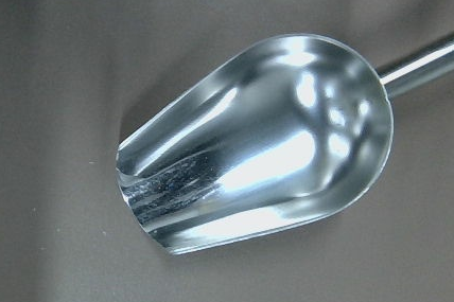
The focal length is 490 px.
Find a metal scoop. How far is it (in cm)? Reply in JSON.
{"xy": [278, 140], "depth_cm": 26.4}
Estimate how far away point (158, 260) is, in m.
0.29
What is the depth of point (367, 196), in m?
0.29
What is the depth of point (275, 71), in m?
0.26
